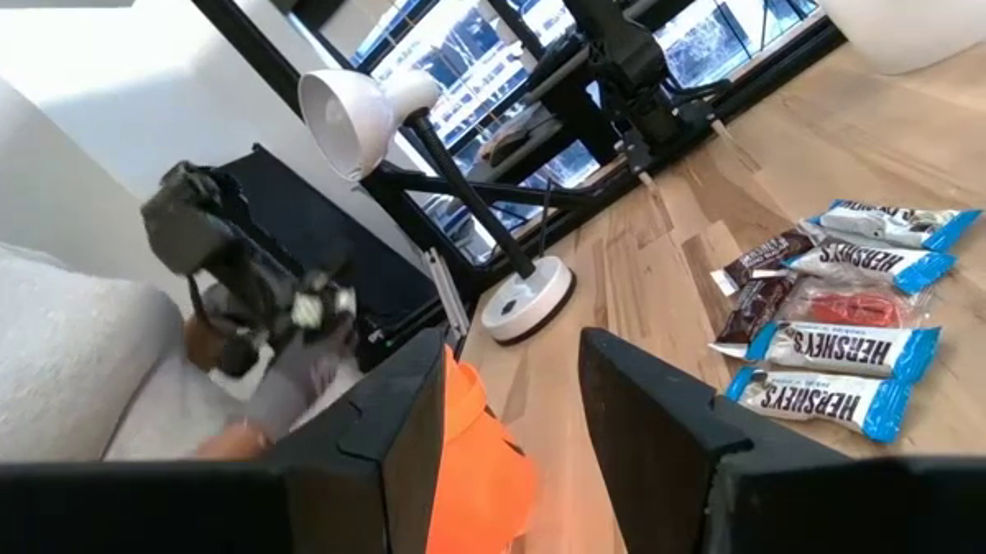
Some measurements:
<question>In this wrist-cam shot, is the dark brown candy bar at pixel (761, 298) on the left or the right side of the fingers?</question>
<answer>right</answer>
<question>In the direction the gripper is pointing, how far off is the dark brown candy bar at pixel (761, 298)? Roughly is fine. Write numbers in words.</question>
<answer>twenty-four centimetres</answer>
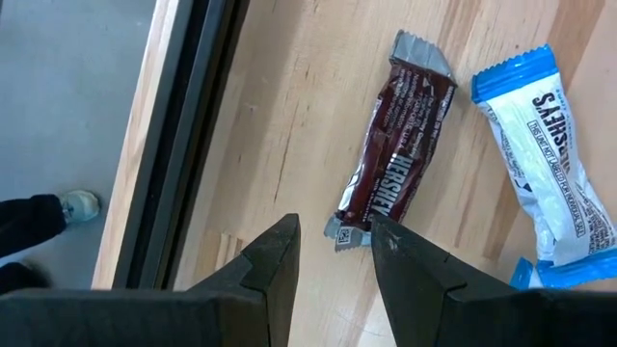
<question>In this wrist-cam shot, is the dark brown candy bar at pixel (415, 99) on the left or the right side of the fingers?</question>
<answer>right</answer>
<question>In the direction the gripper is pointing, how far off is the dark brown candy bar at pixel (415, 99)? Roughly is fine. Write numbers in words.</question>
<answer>three centimetres</answer>
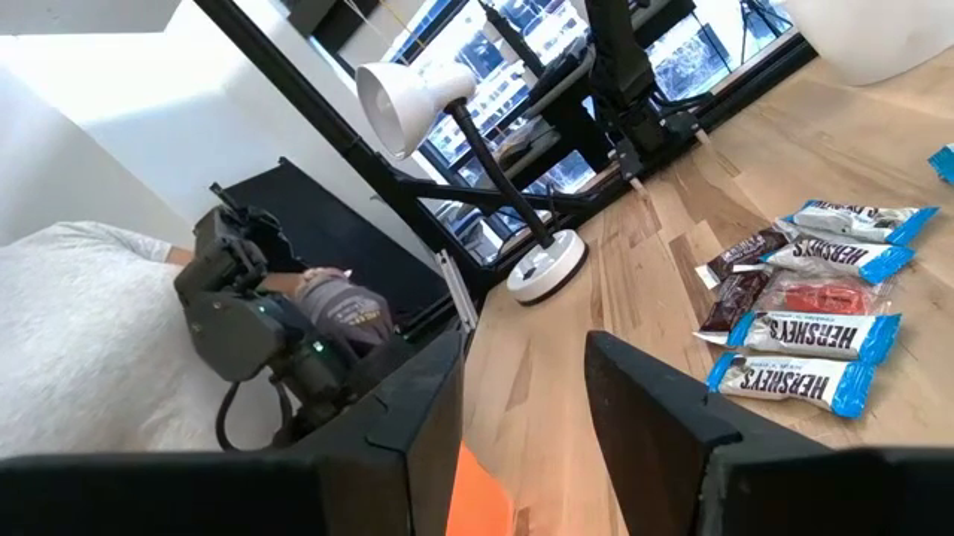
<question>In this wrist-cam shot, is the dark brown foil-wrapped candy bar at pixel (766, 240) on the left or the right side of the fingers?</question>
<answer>right</answer>
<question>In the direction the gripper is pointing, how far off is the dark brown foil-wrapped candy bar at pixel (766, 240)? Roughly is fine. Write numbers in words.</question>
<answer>twenty-seven centimetres</answer>
